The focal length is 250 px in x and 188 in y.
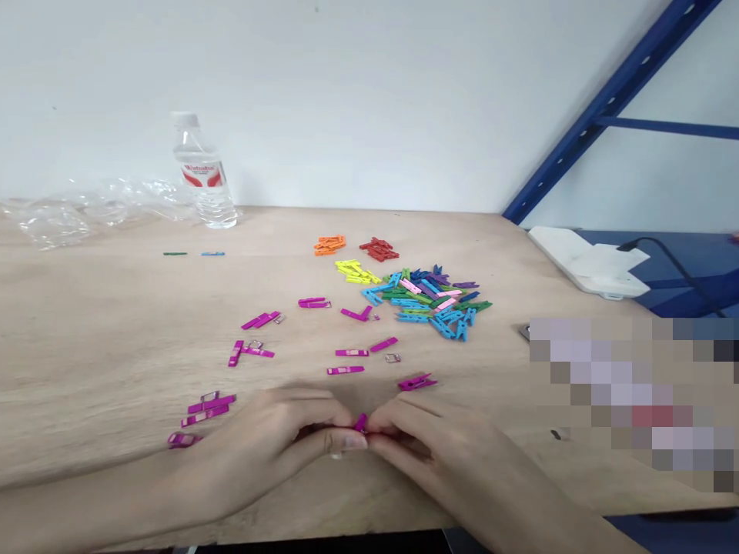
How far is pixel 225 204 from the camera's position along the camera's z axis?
38.5 cm

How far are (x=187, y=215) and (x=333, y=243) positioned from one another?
11.61 inches

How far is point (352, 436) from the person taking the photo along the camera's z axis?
0.177 metres

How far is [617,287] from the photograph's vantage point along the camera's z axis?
43.8 centimetres

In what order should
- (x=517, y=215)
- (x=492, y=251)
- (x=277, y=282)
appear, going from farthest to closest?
(x=517, y=215) > (x=492, y=251) > (x=277, y=282)

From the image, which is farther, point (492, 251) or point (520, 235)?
point (520, 235)

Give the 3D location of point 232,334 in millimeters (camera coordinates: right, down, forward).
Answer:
(-156, 86, 259)

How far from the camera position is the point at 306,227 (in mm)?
472

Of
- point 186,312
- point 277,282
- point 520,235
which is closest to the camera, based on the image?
point 186,312

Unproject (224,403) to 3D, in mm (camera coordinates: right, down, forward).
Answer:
(-129, 148, 203)

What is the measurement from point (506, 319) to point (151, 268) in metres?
0.499

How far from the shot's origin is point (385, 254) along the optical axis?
16.82 inches

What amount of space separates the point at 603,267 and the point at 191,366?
0.562 meters

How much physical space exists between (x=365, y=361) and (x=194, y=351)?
7.13 inches

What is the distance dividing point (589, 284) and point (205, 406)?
0.543m

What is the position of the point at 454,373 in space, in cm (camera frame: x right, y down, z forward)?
(8.2, 12.9, 27.3)

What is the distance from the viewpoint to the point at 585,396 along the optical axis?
28.9cm

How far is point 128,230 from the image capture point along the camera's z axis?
14.33 inches

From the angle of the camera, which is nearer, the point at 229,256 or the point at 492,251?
the point at 229,256

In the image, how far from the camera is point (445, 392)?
0.827ft

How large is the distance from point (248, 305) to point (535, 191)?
27.17 inches

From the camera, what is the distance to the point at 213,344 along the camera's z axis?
0.246m

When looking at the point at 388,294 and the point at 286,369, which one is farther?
the point at 388,294
